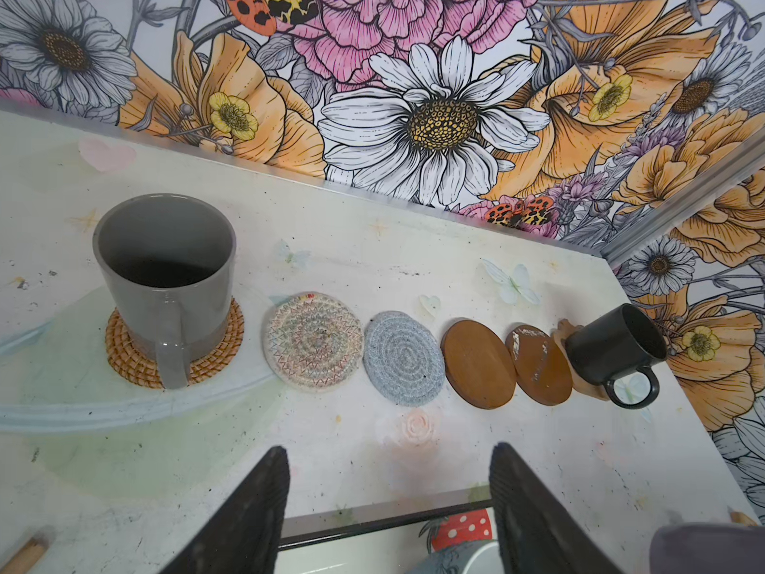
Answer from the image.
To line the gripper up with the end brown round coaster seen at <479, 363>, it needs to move 11.6 centimetres to the right.
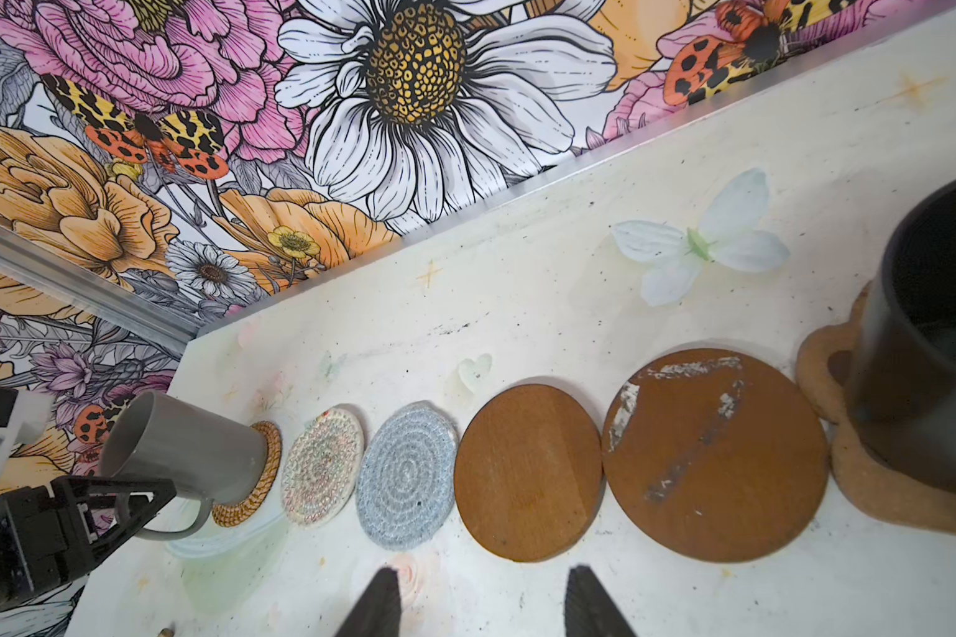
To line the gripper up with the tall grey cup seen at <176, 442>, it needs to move 26.7 centimetres to the left.
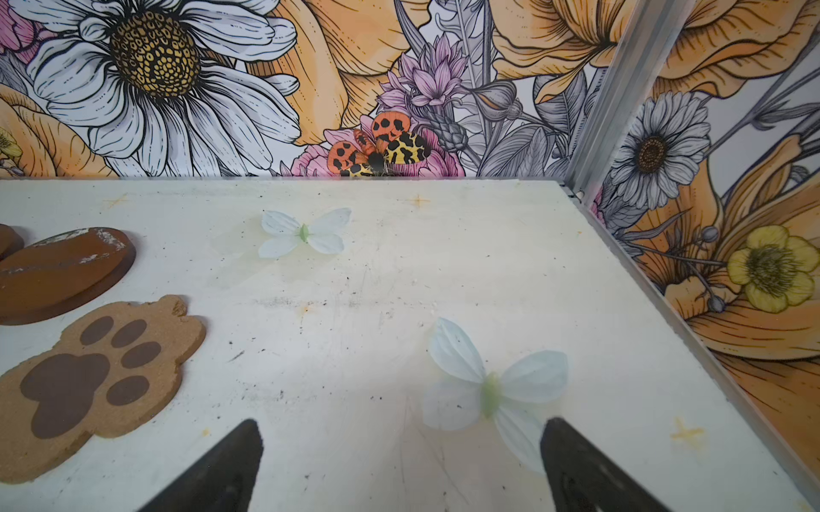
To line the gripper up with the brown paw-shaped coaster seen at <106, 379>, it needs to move 19.8 centimetres to the left.
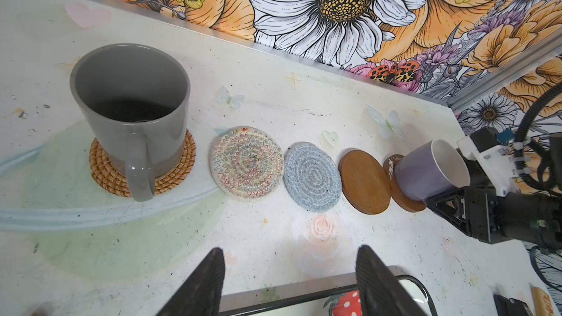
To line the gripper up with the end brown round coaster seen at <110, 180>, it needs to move 19.5 centimetres to the left.
